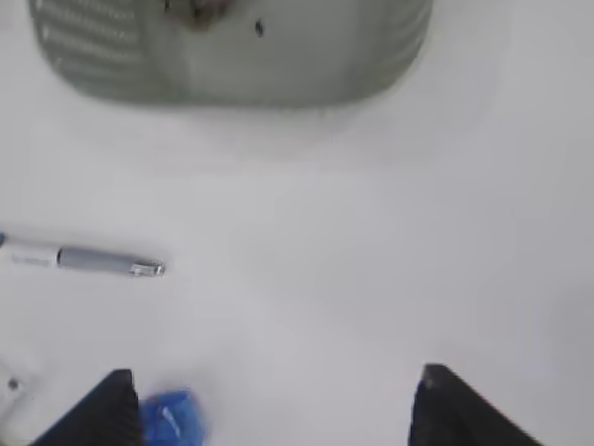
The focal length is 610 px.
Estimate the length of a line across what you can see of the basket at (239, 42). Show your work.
Real span ≈ 16.1 cm
Opposite edges: (38, 42), (422, 42)
Span in the image = 422 − 38 = 384 px
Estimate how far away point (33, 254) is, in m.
0.332
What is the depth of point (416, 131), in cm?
31.0
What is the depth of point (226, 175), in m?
0.324
